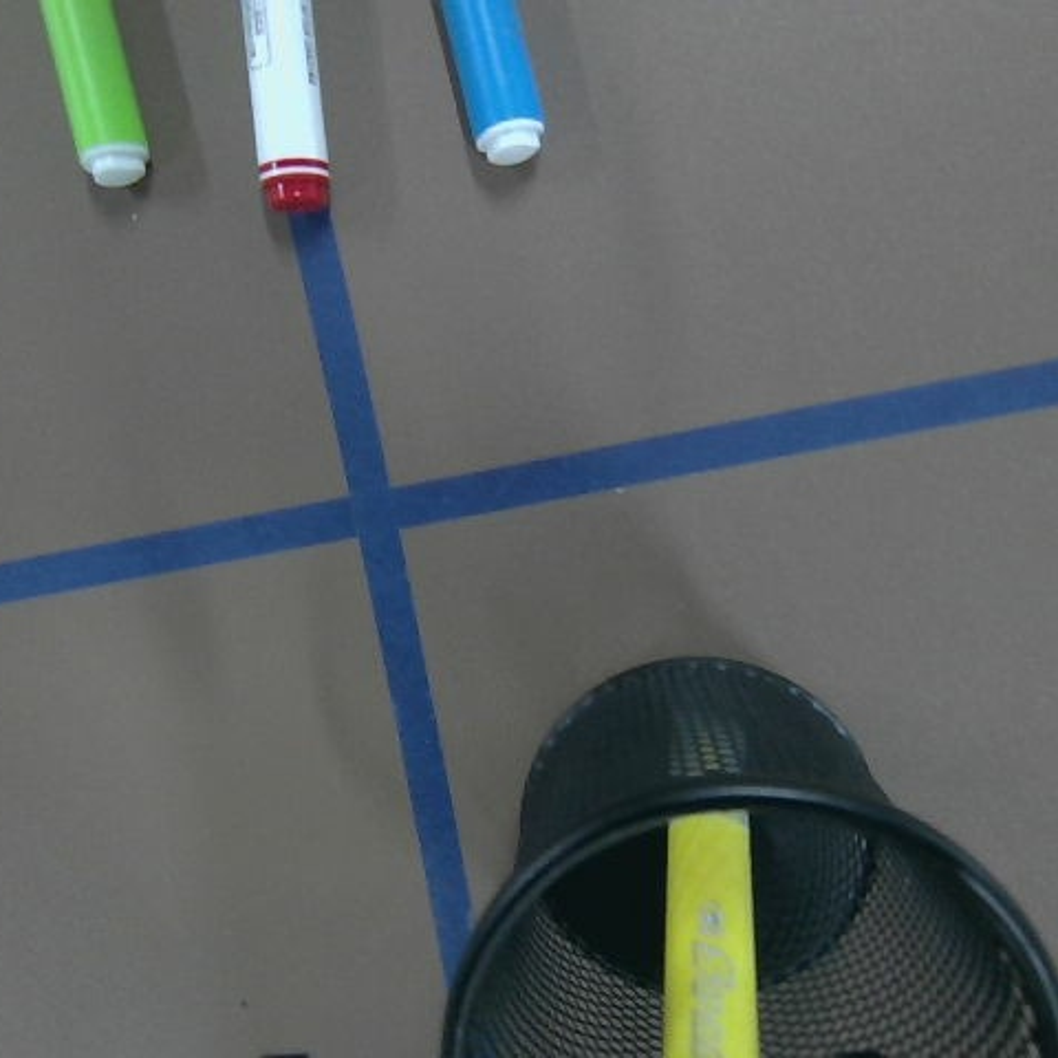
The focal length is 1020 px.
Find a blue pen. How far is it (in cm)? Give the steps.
Position in the image: (483, 31)
Opposite edges: (460, 87), (531, 69)
Span in pixels = sqrt((531 - 460)^2 + (87 - 69)^2) = 73 px
Physical span: about 1.5 cm
Distance = focal length * physical span / span in pixels = 1020 * 1.5 / 73 = 21.0 cm
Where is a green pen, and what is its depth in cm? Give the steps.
Position in the image: (95, 87)
Opposite edges: (65, 97), (132, 80)
Span in pixels = sqrt((132 - 65)^2 + (97 - 80)^2) = 69 px
Physical span: about 1.4 cm
Distance = focal length * physical span / span in pixels = 1020 * 1.4 / 69 = 20.7 cm
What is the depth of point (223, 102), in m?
0.230
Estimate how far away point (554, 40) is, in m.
0.226
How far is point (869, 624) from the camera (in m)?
0.232
